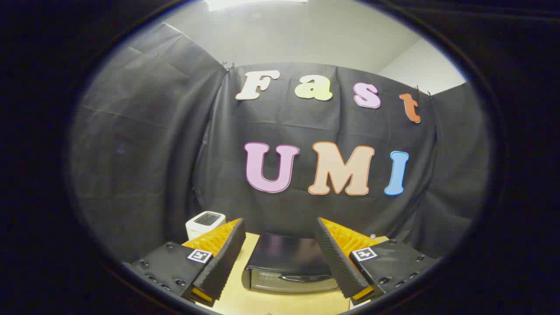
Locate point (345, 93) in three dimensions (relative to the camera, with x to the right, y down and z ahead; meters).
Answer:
(0.386, -0.491, 0.718)

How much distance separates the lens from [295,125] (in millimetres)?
757

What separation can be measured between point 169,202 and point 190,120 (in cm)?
59.2

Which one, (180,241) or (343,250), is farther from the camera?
(180,241)

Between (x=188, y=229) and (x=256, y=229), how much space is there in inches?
17.32

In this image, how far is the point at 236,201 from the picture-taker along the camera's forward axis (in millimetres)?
799

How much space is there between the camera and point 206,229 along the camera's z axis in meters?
0.45

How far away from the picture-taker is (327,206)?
71.2cm

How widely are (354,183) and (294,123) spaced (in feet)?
1.63

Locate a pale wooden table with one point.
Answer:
(234, 301)

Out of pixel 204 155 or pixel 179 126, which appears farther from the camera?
pixel 204 155

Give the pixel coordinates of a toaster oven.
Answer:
(288,264)

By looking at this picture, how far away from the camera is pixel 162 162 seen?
56.7 cm

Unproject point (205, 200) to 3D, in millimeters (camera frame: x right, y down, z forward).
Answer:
(-523, 285, 839)

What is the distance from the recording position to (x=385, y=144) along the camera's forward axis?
0.67 m

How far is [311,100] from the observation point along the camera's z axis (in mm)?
747

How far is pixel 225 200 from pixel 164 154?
489 millimetres

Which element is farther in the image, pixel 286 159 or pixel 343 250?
pixel 286 159

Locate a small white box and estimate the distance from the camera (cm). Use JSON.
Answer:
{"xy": [204, 224], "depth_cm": 49.6}

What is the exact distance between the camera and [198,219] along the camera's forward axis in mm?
523
